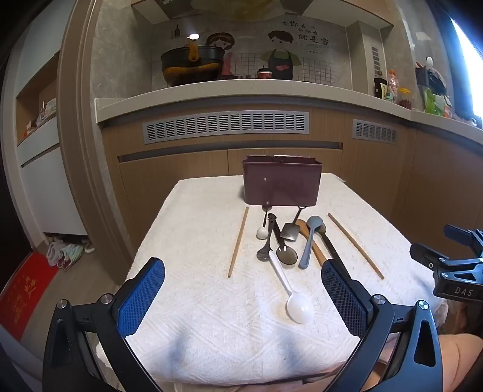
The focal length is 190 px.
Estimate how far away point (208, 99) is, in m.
0.54
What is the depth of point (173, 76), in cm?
62.7
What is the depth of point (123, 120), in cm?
53.6
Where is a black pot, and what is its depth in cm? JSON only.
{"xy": [180, 70], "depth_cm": 60.1}
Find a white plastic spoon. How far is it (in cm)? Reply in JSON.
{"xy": [299, 304], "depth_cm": 19.4}
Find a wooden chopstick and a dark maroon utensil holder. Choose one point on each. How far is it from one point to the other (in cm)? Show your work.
Wooden chopstick: pixel (363, 252), depth ≈ 27.1 cm
Dark maroon utensil holder: pixel (272, 180), depth ≈ 41.2 cm
Difference in the image plane ≈ 20.1 cm
Depth difference = 41.2 − 27.1 = 14.1 cm
Distance = √(difference in the image plane² + depth difference²) = √(20.1² + 14.1²) = 24.6 cm
